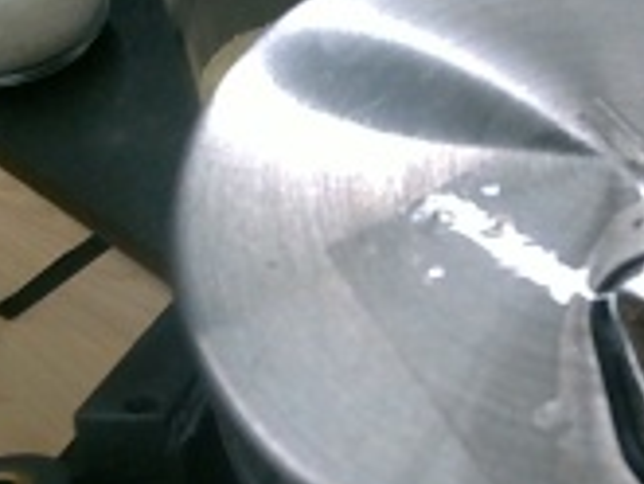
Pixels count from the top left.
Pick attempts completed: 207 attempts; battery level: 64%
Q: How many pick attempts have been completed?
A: 207 attempts
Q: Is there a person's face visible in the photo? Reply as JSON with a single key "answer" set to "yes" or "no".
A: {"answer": "no"}
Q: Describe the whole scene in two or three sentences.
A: A round, silver-coloured brushed-metal object fills much of the view, with bright reflections across its surface. Dark surfaces and a light wood-coloured area with a black strip lie to its left. Part of a pale, rounded object shows in the top left corner.
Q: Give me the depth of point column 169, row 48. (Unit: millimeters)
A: Estimated at 304 mm.
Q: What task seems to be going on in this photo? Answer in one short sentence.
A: The camera seems to be held close over a round metal object, perhaps to inspect or handle it, though the exact task isn't clear.
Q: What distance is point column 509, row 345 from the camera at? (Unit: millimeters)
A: 61 mm from the camera.
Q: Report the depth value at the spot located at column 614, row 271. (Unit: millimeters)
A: Roughly 62 mm from the viewpoint.
